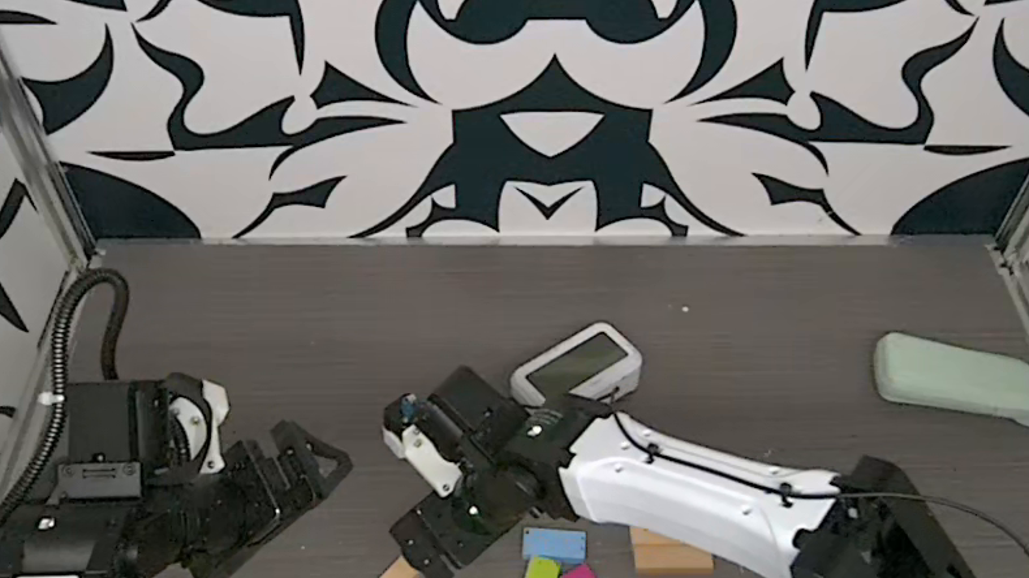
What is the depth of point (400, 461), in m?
0.859
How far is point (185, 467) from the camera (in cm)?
67.7
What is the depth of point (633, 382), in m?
1.066
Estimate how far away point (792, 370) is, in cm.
110.1
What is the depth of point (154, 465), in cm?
63.4
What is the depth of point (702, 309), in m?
1.179
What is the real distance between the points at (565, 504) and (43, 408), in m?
0.724
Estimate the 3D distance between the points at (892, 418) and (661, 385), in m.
0.252
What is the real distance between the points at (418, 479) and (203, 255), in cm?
58.5
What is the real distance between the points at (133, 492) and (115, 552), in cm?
6.6
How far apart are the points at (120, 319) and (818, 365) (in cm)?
74.1
